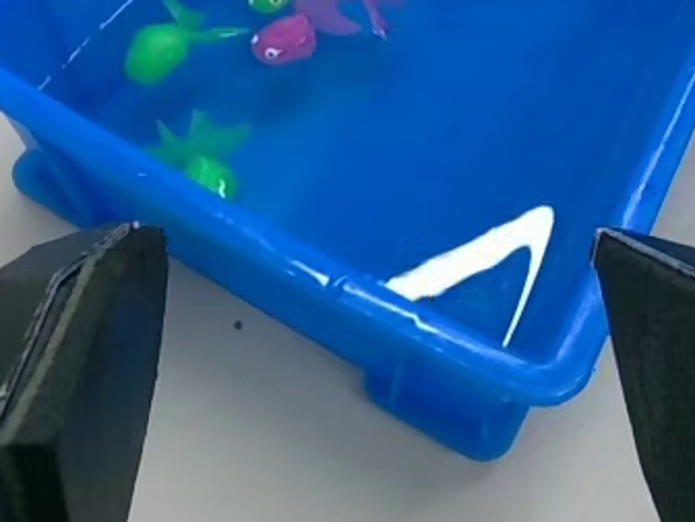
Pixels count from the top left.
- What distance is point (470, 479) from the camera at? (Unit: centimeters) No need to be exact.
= 23
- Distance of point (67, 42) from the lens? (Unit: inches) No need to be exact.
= 10
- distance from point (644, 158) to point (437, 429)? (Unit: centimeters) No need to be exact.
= 9
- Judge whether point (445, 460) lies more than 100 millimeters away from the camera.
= yes
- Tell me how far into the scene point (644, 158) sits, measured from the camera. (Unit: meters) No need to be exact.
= 0.20
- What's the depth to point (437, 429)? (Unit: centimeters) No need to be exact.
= 23
